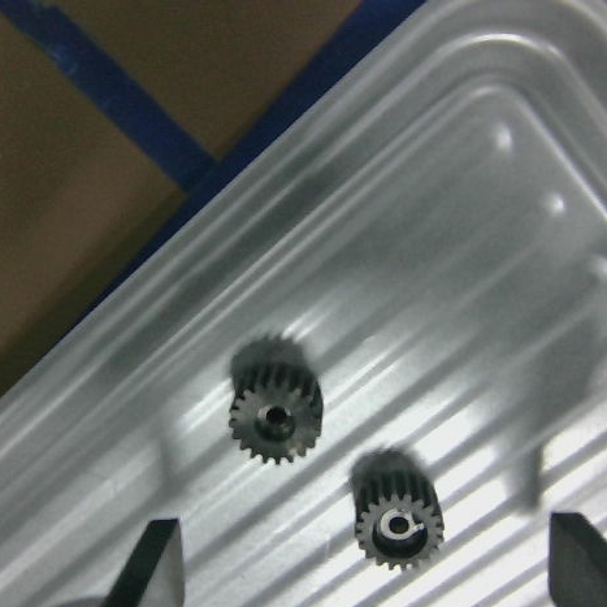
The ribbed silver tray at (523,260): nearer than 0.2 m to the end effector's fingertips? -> yes
